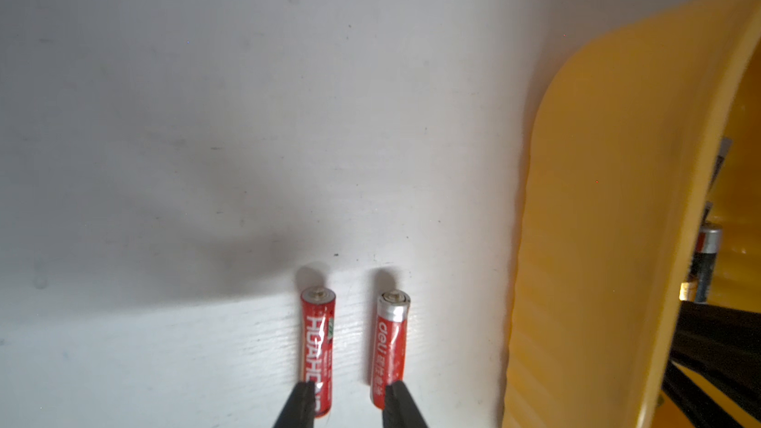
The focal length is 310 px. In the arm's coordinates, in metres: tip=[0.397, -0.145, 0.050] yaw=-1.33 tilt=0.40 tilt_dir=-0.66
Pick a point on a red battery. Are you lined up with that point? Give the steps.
Red battery: at (317, 298)
Where the gripper would land: (333, 348)
Offset right in the image ≈ -0.005 m
Offset up in the image ≈ 0.019 m
Image right, in the arm's axes = (cos(yaw), sin(yaw)) = (cos(-1.33), sin(-1.33)) = (0.238, -0.971)
Image up, in the arm's axes = (-sin(yaw), cos(yaw)) = (0.971, 0.238)
Move = offset right × image right + offset up × image up = -0.005 × (0.238, -0.971) + 0.019 × (0.971, 0.238) = (0.017, 0.009) m
Goal = tip + move = (0.397, -0.145) + (0.017, 0.009) = (0.414, -0.136) m
Distance to move = √(0.017² + 0.009²) = 0.019 m
Lined up (within 0.02 m)? 0.019 < 0.02, so yes
